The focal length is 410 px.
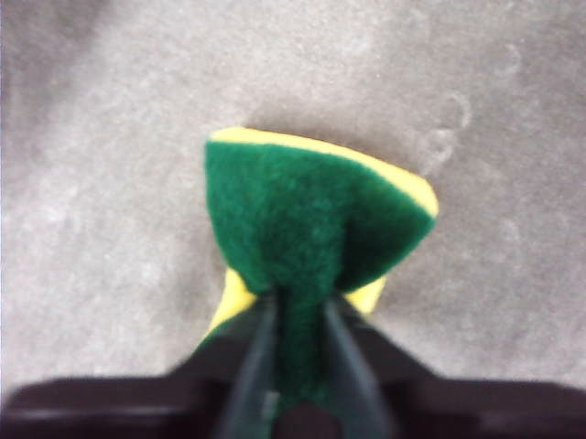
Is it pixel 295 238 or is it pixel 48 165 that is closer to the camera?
pixel 295 238

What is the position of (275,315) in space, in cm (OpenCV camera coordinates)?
(-0.7, 2.7, 11.2)

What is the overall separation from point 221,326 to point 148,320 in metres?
0.04

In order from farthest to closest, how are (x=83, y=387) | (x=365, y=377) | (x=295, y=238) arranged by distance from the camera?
(x=295, y=238) > (x=365, y=377) > (x=83, y=387)

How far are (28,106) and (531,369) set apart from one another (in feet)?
0.64

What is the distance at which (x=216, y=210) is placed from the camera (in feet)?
0.42

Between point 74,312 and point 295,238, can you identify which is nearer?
point 295,238

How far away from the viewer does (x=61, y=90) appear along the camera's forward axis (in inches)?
5.64

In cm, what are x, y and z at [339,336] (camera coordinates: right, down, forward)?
(0.9, 2.8, 9.9)

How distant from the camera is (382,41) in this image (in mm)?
136

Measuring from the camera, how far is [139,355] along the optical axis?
147 mm

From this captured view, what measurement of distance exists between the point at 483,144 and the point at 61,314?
157mm

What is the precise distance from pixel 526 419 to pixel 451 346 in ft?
0.30

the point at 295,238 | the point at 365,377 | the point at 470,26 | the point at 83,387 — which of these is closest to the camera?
the point at 83,387

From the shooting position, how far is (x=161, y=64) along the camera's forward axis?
141 millimetres

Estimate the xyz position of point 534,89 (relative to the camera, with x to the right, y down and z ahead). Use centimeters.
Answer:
(7.6, -4.2, 13.4)

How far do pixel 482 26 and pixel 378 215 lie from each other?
74 mm

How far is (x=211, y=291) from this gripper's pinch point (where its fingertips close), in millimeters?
33

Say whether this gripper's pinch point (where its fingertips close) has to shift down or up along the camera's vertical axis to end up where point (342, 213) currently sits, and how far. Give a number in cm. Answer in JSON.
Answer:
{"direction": "up", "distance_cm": 2.7}

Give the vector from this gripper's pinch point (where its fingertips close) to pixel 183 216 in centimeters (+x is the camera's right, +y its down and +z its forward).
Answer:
(-4.0, -2.7, 1.0)

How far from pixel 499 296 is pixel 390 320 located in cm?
3.7

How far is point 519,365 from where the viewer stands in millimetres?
139

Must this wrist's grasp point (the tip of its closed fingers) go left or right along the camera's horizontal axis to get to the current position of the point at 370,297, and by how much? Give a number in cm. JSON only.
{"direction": "right", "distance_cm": 2.3}

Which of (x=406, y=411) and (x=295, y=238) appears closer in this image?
(x=406, y=411)

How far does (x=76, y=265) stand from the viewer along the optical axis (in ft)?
0.48

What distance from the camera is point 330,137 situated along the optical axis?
0.14 meters

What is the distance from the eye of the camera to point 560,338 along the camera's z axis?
13.8cm
